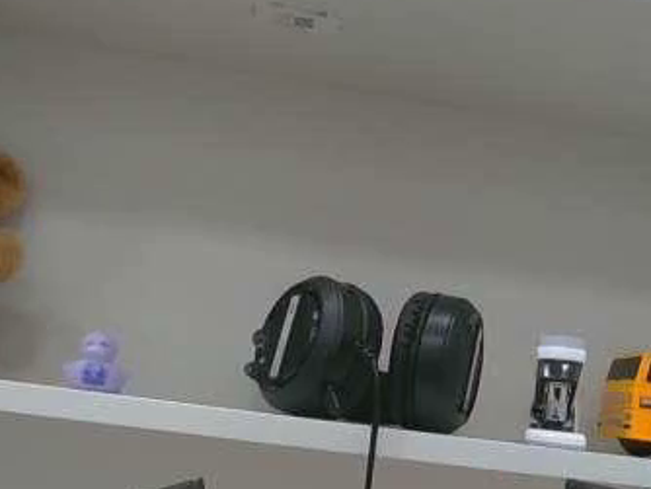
Prompt: Depth of point (139, 353) from the viewer?
Response: 69.8 cm

Prompt: From the viewpoint of this shot, is point (55, 343) under 50 cm away?
Response: Nope

Prompt: what is distance of point (32, 49) to the camera
Response: 74.9 cm

Prompt: Need the closer of point (607, 443) and point (359, 421) to the camera.
Response: Point (359, 421)

Prompt: Work out how far point (418, 115) is from the camera's viewpoint.
Response: 77.0 cm

Prompt: I want to know how far point (32, 49) is from point (418, 115).
Response: 37.4 cm

Prompt: How far does point (359, 421) sit from point (55, 343)?
Response: 33.3 cm

